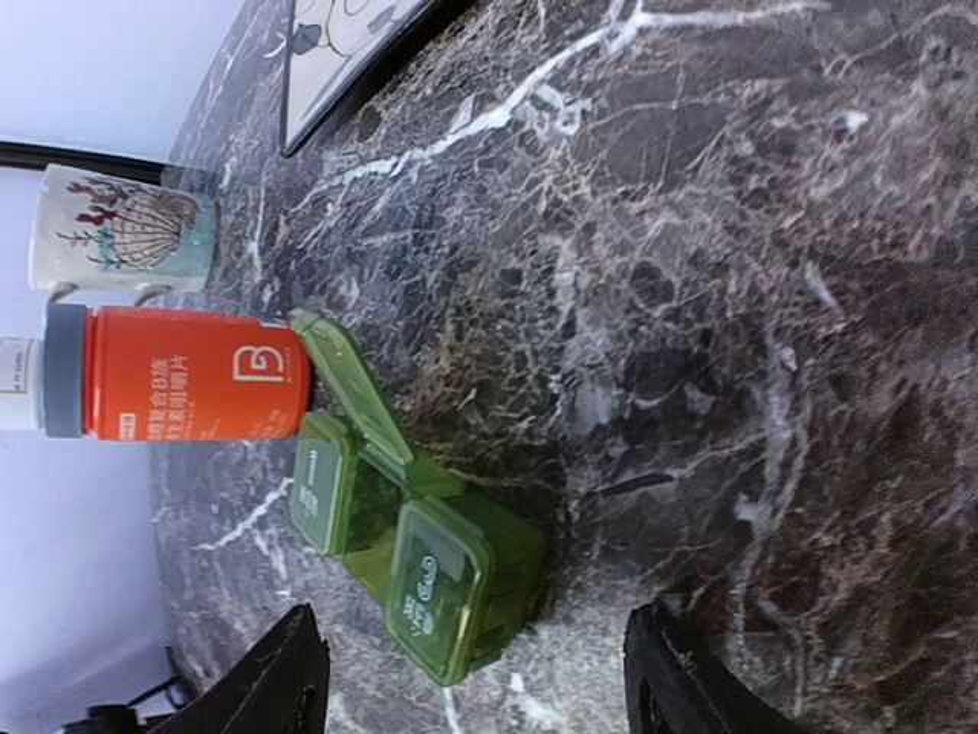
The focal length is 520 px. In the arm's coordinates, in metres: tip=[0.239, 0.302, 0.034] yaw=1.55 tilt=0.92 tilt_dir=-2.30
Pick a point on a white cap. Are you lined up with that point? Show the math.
White cap: pixel (22, 355)
Going straight down, the gripper lands at: (532, 611)
Gap right in the picture ≈ -0.135 m
Gap up in the picture ≈ 0.061 m
Picture right, in the arm's axes = (cos(yaw), sin(yaw)) = (cos(1.55), sin(1.55)) = (0.021, 1.000)
Picture up, in the arm's axes = (-sin(yaw), cos(yaw)) = (-1.000, 0.021)
Move = gap right × picture right + gap up × picture up = -0.135 × (0.021, 1.000) + 0.061 × (-1.000, 0.021) = (-0.064, -0.134) m
Target = tip + move = (0.239, 0.302) + (-0.064, -0.134) = (0.175, 0.168) m
Distance to move = √((-0.064)² + (-0.134)²) = 0.148 m
Lined up (within 0.02 m)? 0.148 ≥ 0.02, so no
